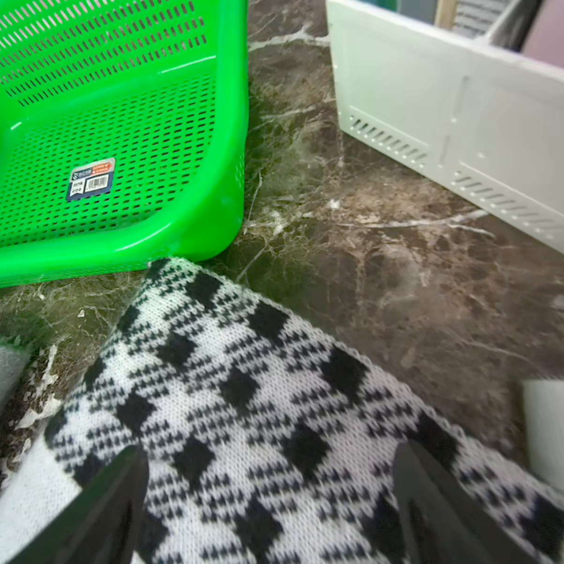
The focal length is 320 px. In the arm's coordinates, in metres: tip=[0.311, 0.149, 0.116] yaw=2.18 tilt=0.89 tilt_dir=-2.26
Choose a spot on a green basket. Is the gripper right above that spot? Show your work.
Green basket: at (20, 92)
Spot straight below the gripper: (307, 448)
Error right in the image ≈ -0.303 m
Error up in the image ≈ 0.319 m
Image right, in the arm's axes = (cos(yaw), sin(yaw)) = (cos(2.18), sin(2.18)) = (-0.572, 0.820)
Image up, in the arm's axes = (-sin(yaw), cos(yaw)) = (-0.820, -0.572)
Move = error right · image right + error up · image up = -0.303 · (-0.572, 0.820) + 0.319 · (-0.820, -0.572) = (-0.088, -0.431) m
Goal = tip + move = (0.311, 0.149) + (-0.088, -0.431) = (0.223, -0.282) m
Length of the move = √((-0.088)² + (-0.431)²) = 0.440 m
Lined up (within 0.02 m)? 0.440 ≥ 0.02, so no
